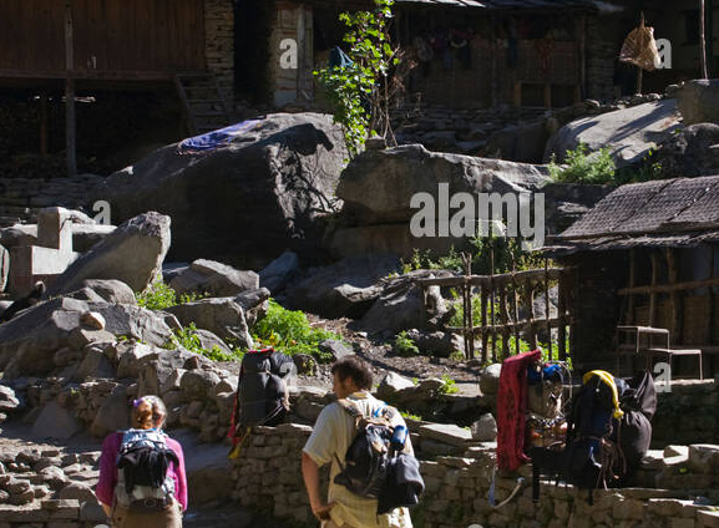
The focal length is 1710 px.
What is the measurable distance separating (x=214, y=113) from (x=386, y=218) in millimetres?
8503

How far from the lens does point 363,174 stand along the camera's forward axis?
1055 inches

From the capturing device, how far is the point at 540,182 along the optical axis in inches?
1049

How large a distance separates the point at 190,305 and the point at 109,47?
12.9 meters

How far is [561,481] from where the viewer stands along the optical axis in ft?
40.9

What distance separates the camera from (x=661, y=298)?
20.0 m

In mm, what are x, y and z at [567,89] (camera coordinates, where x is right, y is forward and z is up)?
(4497, 36803, 3787)

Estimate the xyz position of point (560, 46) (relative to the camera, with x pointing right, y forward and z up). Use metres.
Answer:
(4.33, 36.76, 4.70)

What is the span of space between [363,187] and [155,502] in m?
17.8

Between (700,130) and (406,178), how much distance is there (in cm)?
470

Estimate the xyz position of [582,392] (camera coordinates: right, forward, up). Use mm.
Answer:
(1555, 11853, -900)

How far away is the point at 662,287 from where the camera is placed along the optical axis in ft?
65.5

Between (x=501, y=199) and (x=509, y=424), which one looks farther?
(x=501, y=199)

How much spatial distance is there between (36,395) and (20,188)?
1263 cm

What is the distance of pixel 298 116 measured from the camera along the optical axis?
30115 millimetres

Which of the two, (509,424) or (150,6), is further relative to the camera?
(150,6)

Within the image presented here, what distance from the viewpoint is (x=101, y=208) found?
28.8m

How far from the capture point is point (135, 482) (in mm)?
9214

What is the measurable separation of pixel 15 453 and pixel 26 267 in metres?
8.31

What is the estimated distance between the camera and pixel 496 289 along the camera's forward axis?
73.2ft

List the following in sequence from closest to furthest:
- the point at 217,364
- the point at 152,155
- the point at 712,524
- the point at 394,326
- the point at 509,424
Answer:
the point at 712,524 < the point at 509,424 < the point at 217,364 < the point at 394,326 < the point at 152,155

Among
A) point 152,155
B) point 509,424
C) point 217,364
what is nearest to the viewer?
point 509,424
